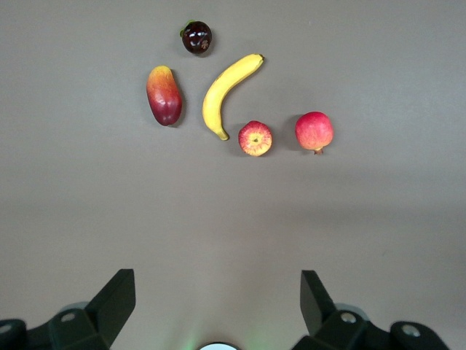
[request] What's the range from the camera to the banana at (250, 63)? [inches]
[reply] 23 inches
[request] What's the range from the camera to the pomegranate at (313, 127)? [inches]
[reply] 22 inches
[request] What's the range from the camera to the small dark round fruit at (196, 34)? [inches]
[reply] 22 inches
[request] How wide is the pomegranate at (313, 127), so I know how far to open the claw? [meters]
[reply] 0.08 meters
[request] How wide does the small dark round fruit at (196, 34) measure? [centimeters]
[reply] 6 centimeters
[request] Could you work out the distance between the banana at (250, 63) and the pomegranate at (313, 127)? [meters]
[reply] 0.18 meters
